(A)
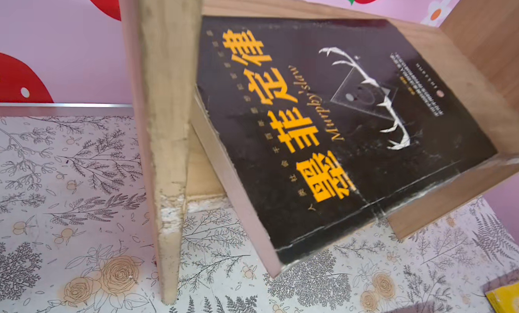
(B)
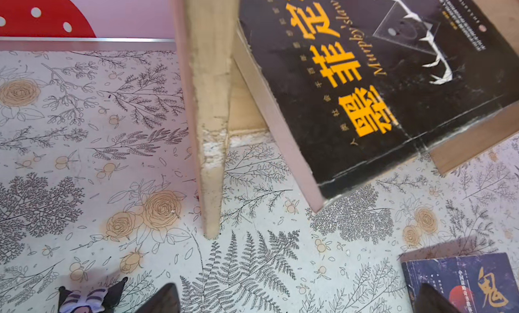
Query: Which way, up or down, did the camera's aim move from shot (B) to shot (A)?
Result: Up
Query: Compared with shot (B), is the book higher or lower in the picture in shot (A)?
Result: Lower
